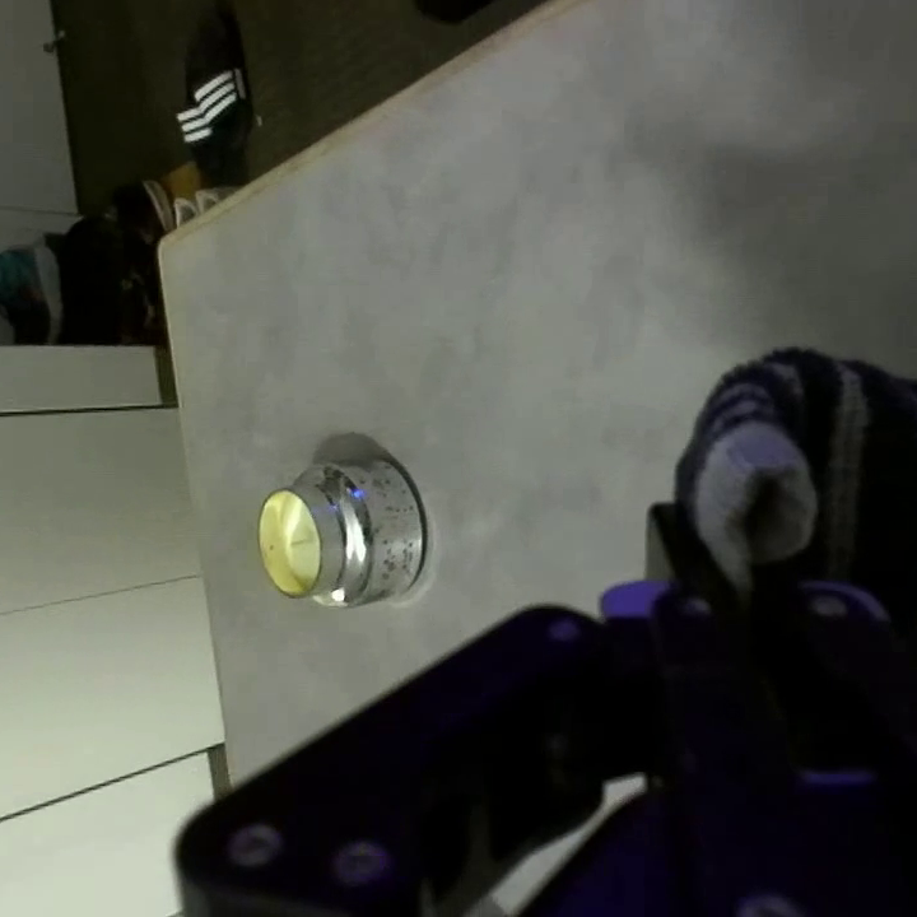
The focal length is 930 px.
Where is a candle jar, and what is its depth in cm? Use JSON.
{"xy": [352, 531], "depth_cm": 48.1}
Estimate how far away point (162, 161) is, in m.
2.469
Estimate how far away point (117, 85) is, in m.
2.586
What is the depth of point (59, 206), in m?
2.797
